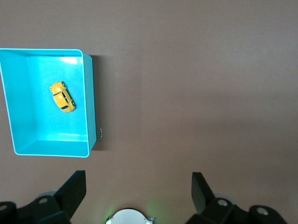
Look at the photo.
<question>Looking at this photo, what's the depth of the car seen at (62, 97) in centimetres? Leave out the unit.</question>
<answer>58.8</answer>
<question>What length does the car seen at (62, 97) have in centimetres? Leave out the unit.</question>
<answer>10.4</answer>
<question>Give an estimate of the distance between the bin seen at (89, 107) and the car seen at (62, 97). Use centimetres. Leave out the unit.</question>
<answer>10.5</answer>
<question>Depth of the bin seen at (89, 107) from the viewer in centimetres? Leave out the unit.</question>
<answer>56.1</answer>
